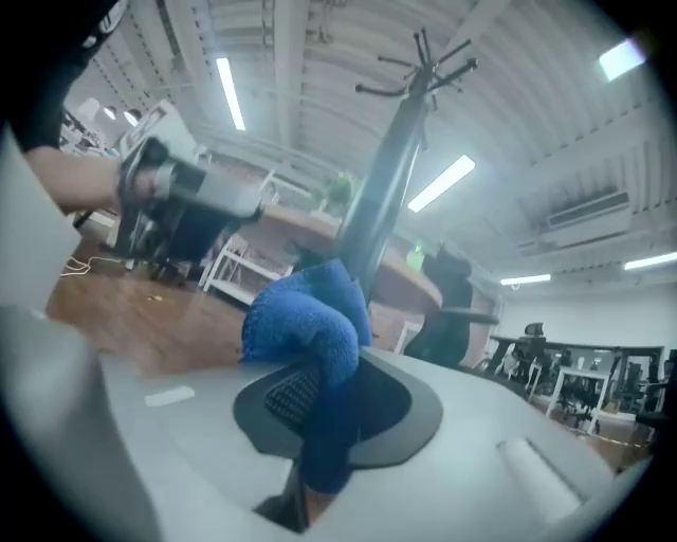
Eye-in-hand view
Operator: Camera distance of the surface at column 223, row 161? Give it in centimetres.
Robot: About 249.8 centimetres.
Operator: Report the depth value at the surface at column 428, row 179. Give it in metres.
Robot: About 2.246 metres.
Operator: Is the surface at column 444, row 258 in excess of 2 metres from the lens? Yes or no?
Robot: No.
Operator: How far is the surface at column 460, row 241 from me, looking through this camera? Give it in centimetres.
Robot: About 322.2 centimetres.
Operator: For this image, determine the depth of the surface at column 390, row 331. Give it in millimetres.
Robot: About 2931 millimetres.
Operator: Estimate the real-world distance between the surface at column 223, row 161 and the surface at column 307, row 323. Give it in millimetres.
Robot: About 4087 millimetres.
